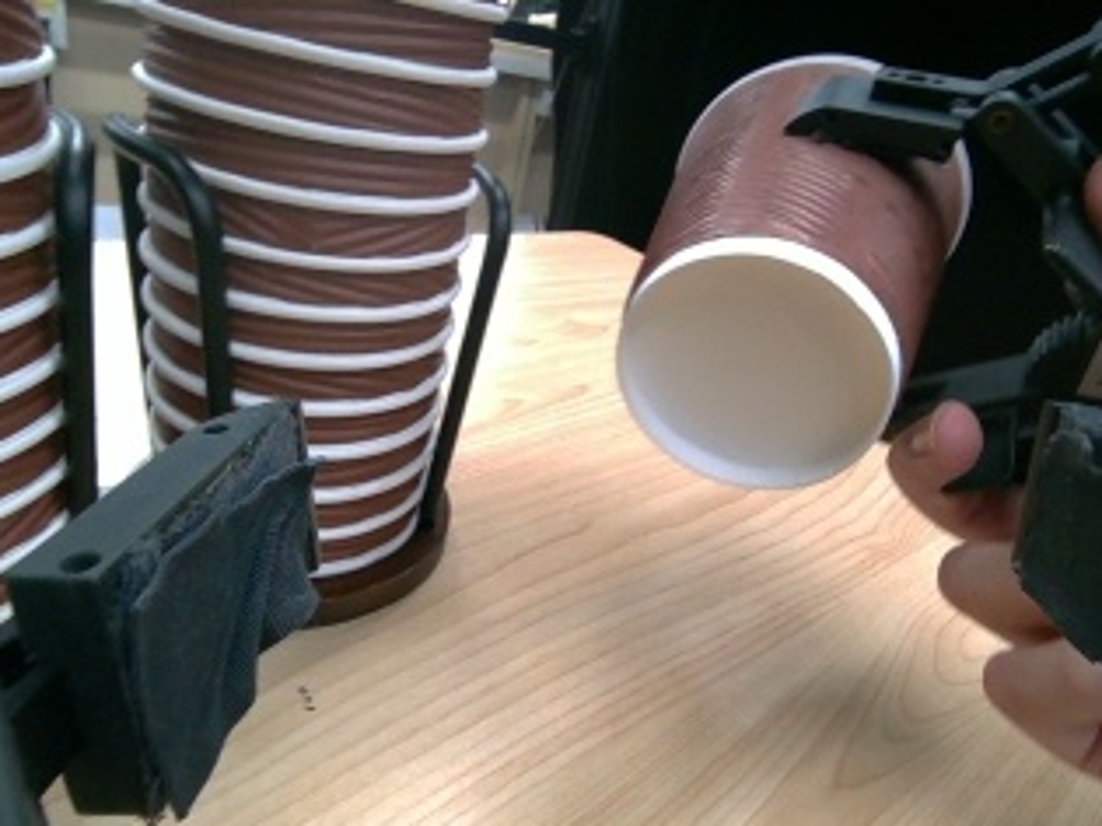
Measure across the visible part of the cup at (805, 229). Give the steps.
Real size ≈ 11.4 cm
Opposite edges: (716, 479), (866, 61)
Size in the image = √((866 − 716)² + (479 − 61)²) = 444 px
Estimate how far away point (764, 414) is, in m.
0.167
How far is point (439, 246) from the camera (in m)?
0.205
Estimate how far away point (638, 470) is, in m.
0.350
